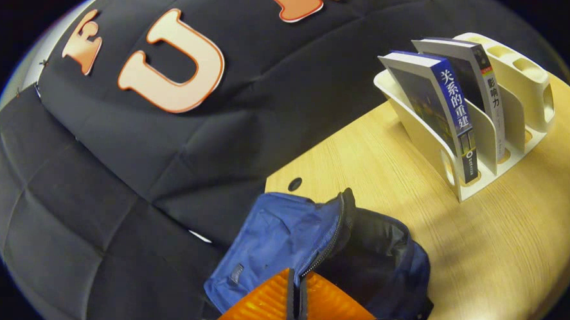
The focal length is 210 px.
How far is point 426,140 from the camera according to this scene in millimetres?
286

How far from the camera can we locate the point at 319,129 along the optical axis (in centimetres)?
65.1

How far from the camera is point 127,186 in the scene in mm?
676

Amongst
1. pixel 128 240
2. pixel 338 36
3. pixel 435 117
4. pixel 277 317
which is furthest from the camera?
pixel 128 240

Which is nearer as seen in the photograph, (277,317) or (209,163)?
(277,317)

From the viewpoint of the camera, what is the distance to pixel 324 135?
0.672 meters

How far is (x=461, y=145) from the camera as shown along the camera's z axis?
0.209 metres

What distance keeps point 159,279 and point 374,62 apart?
1063 millimetres

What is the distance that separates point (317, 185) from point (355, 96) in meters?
0.323

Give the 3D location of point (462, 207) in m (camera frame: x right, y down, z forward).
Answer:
(0.306, 0.080, 0.247)

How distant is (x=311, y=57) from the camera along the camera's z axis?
0.475m

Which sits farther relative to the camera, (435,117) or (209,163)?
(209,163)

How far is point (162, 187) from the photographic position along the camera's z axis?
69.9 cm

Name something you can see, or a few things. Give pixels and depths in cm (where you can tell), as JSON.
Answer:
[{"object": "cream bookshelf", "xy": [522, 83]}, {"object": "wooden table", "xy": [496, 249]}, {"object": "blue schoolbag", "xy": [277, 236], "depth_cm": 36.0}]

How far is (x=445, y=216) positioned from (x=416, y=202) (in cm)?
7.1

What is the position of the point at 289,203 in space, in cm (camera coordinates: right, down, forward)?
(0.9, 10.0, 40.8)

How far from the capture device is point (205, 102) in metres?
0.547

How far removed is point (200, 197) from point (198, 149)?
0.771ft
